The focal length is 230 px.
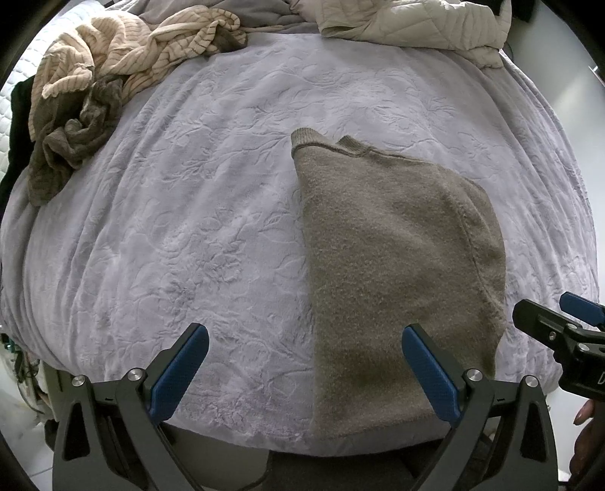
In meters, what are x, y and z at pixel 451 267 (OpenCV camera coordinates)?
(0.134, 0.010, 0.183)

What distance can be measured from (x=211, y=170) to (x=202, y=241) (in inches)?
3.68

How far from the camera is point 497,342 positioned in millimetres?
163

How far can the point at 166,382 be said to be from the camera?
6.6 centimetres

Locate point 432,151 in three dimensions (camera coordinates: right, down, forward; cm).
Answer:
(17.3, -14.2, 25.9)

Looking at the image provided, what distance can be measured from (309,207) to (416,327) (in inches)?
5.04

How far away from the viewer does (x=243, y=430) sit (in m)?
0.194

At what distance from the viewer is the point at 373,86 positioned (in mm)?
284

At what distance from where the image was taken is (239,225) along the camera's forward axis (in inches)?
9.61

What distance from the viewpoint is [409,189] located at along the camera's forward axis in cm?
20.4

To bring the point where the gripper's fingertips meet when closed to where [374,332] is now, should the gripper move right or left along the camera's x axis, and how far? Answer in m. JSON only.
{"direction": "right", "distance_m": 0.053}

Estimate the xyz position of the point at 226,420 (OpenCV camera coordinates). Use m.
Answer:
(-0.083, 0.176, 0.196)

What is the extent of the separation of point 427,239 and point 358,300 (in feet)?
0.293

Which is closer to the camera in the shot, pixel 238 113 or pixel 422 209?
pixel 422 209

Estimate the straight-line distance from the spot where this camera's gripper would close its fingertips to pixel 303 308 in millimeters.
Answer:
88

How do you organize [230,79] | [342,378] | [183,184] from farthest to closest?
[230,79]
[183,184]
[342,378]

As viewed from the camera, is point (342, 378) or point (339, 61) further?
point (339, 61)

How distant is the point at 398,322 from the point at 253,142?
262 millimetres

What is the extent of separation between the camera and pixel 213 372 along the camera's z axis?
0.206m

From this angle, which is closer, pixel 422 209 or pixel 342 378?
pixel 342 378

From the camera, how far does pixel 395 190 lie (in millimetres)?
207

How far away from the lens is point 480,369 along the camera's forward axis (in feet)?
0.566

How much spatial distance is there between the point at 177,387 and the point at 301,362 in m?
0.147

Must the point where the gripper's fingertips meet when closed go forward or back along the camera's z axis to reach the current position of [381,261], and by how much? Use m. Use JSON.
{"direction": "forward", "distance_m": 0.046}

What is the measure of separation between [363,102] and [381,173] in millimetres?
148

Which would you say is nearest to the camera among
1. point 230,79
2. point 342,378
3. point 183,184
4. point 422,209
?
point 342,378

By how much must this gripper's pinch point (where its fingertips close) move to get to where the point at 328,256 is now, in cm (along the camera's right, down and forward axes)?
(1.8, -3.5, 4.6)
